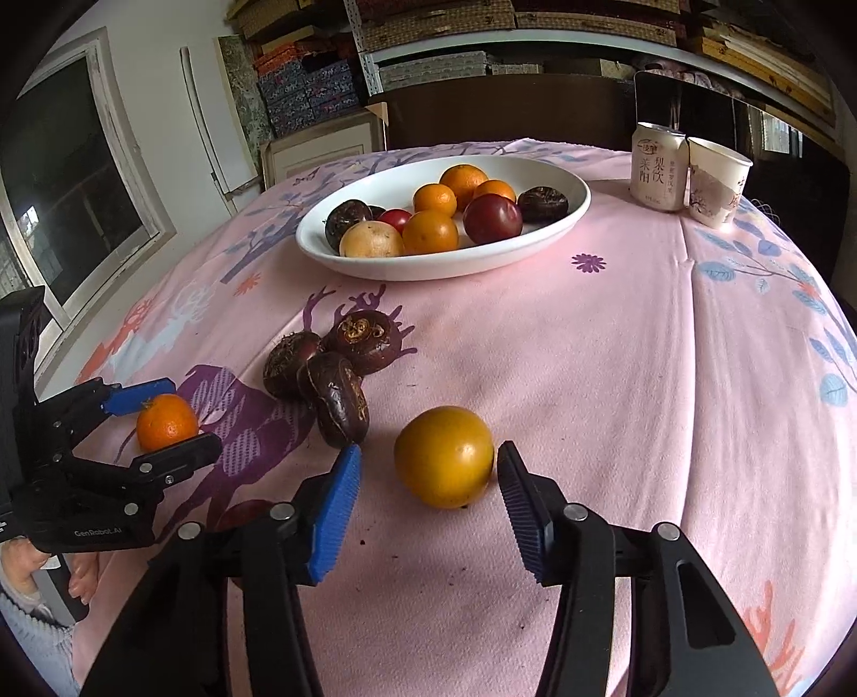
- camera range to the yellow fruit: 3.9 inches
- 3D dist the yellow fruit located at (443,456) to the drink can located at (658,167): 13.1 inches
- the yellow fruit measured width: 1.4 inches
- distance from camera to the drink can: 8.7 inches
